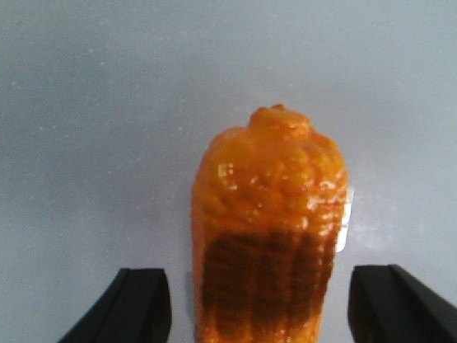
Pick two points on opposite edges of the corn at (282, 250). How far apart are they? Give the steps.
Actual span ≈ 4.1 cm
Edges: (193, 250), (333, 250)
Span in pixels = 333 − 193 = 140 px
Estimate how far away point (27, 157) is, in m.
0.147
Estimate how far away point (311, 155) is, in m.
0.109
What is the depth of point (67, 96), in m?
0.141
